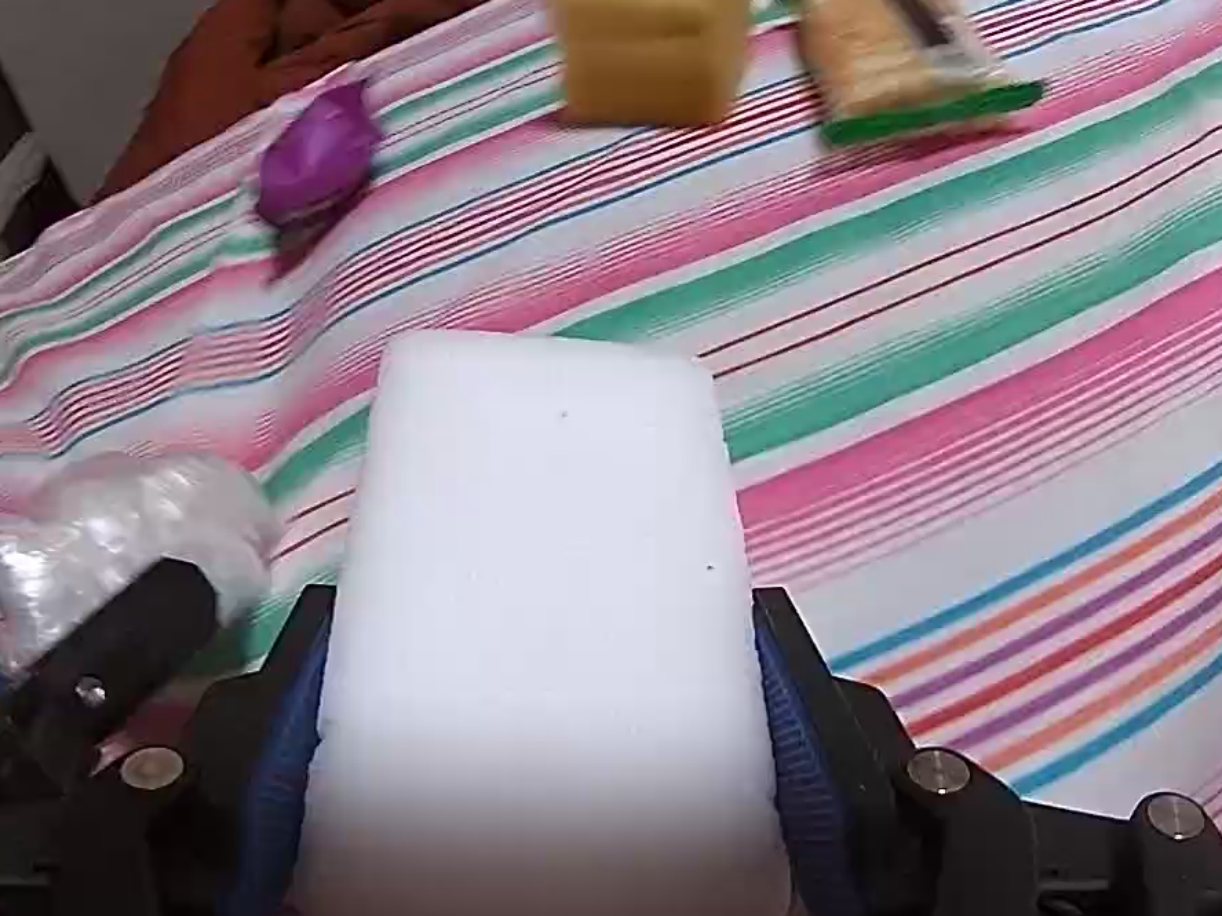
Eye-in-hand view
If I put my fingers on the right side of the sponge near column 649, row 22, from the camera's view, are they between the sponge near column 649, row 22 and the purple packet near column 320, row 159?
No
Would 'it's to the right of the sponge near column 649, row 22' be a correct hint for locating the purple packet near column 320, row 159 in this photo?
No
